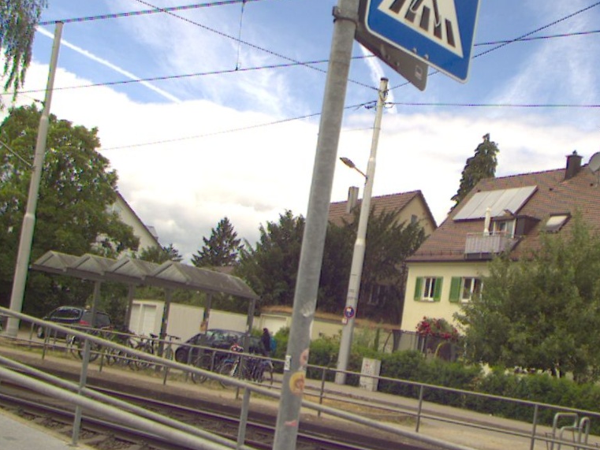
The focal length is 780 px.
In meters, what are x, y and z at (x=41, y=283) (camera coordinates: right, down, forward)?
(-14.86, 3.32, 45.44)

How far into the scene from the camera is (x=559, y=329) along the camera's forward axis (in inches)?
1037

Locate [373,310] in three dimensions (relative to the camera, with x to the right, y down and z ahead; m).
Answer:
(4.57, 5.08, 47.52)

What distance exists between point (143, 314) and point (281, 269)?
7987 mm

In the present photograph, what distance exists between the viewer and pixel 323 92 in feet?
8.66

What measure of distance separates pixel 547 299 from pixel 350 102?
26089mm

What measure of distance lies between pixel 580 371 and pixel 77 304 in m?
35.5

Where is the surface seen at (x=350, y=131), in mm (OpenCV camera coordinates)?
(180, -312, 2765)

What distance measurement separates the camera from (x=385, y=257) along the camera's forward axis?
45600 mm

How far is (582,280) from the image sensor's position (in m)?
27.5

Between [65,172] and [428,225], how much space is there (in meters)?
23.3

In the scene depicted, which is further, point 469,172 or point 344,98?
point 469,172

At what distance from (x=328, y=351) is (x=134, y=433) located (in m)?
20.6

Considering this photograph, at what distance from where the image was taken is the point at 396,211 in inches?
1853

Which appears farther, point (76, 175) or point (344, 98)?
point (76, 175)

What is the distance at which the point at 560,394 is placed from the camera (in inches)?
923

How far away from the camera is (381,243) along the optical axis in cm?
4528

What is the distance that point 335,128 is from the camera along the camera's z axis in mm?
2729

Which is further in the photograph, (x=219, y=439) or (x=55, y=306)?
(x=55, y=306)

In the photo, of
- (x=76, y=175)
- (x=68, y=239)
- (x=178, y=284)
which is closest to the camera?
(x=178, y=284)

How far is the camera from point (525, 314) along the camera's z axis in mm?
27396

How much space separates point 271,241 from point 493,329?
17.8m

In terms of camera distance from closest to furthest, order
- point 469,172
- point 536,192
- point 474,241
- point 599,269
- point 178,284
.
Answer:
point 178,284 < point 599,269 < point 474,241 < point 536,192 < point 469,172
